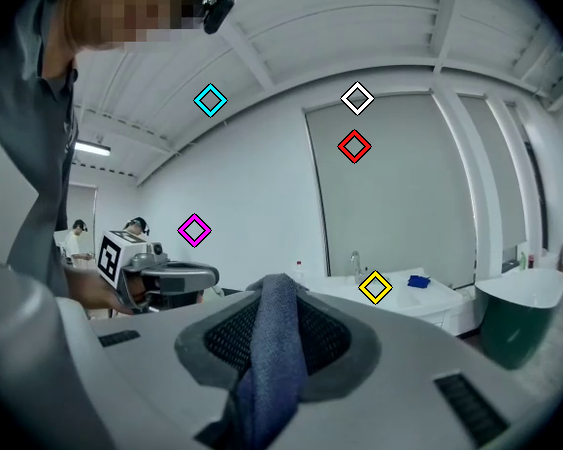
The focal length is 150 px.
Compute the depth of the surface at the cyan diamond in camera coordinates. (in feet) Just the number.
4.4
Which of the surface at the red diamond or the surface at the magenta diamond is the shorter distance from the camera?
surface at the red diamond
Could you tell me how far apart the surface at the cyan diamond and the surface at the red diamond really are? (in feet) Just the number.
5.8
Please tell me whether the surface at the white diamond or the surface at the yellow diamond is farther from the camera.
surface at the white diamond
